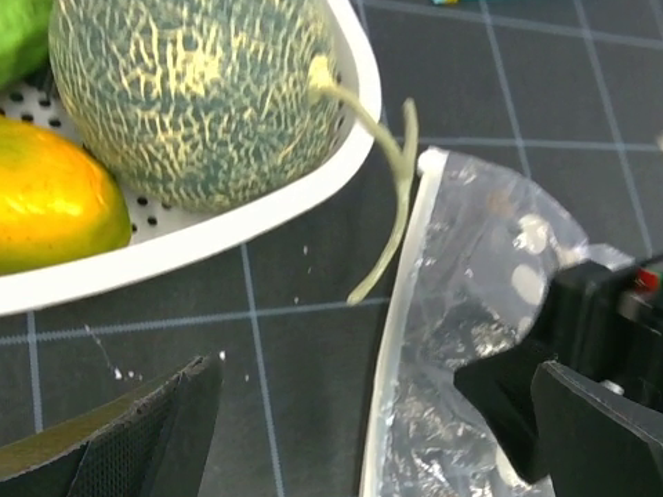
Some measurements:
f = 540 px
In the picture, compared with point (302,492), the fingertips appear higher.
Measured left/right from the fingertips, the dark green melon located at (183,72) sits 6.7 centimetres left.
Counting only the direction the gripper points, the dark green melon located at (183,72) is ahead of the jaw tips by 10.3 centimetres.
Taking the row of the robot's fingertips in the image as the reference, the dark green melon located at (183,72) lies above it.
